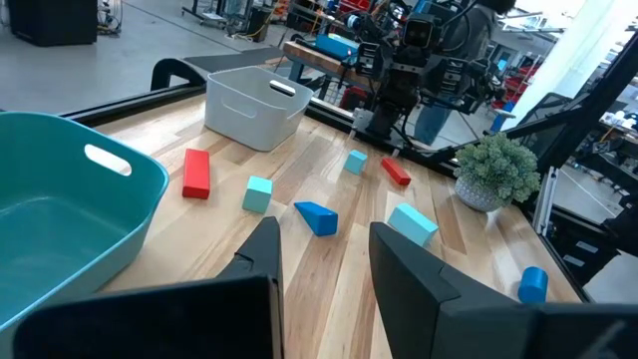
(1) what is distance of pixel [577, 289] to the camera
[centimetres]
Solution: I'd say 50.4 centimetres.
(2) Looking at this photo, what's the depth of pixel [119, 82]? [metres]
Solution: The camera is 2.626 metres from pixel [119, 82].
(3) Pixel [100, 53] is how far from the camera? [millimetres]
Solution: Roughly 2956 millimetres.
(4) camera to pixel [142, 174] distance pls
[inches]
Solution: That's 10.7 inches.
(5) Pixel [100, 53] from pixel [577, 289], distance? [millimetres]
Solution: 3725 millimetres
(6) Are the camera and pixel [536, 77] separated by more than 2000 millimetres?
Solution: yes
